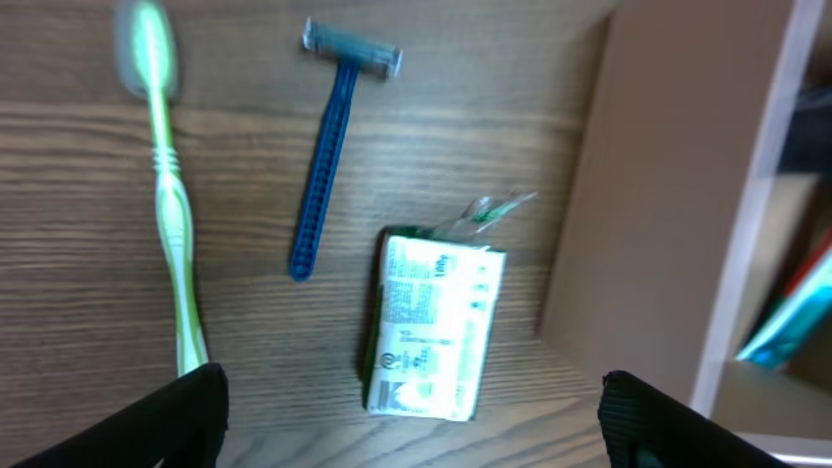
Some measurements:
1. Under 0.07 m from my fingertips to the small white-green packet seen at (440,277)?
no
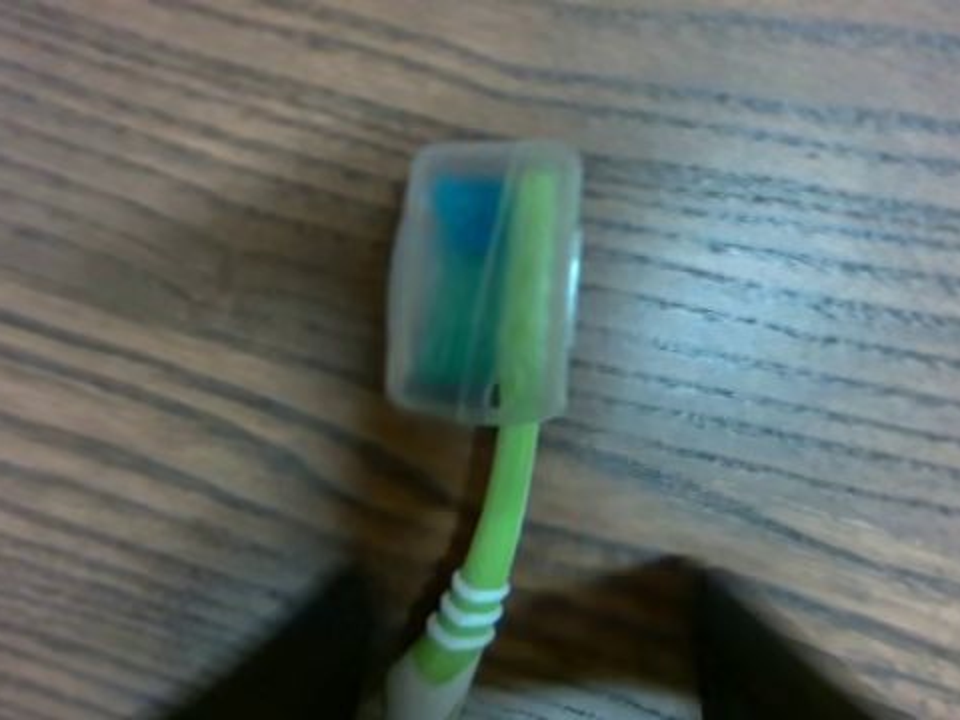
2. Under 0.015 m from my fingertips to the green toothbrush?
no
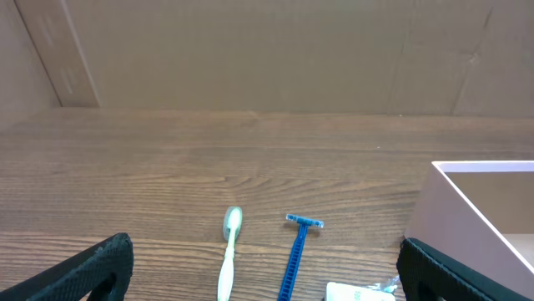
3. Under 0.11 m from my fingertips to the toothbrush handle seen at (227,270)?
no
